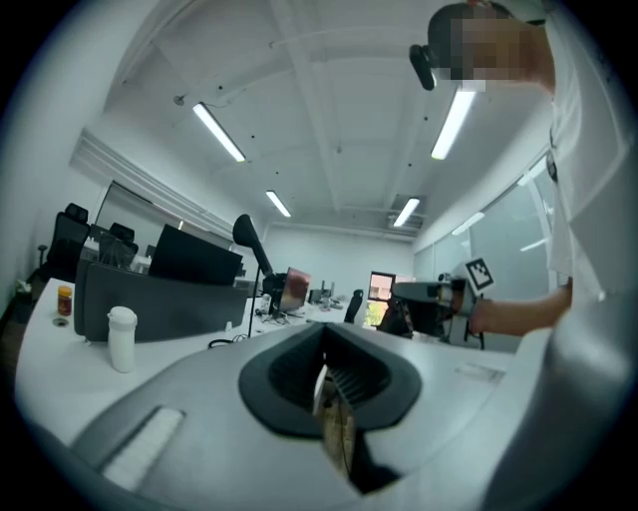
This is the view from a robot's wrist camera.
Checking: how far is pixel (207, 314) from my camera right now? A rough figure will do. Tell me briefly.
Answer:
The depth is 2 feet.
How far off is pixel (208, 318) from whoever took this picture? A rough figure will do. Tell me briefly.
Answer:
2 feet from the camera.
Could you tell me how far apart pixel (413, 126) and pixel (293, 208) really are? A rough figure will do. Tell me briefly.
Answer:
Somewhere around 14 feet.
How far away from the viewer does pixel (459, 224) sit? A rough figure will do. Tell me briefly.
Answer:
Maybe 7 feet.
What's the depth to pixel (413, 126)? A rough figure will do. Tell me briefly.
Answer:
About 5 feet from the camera.
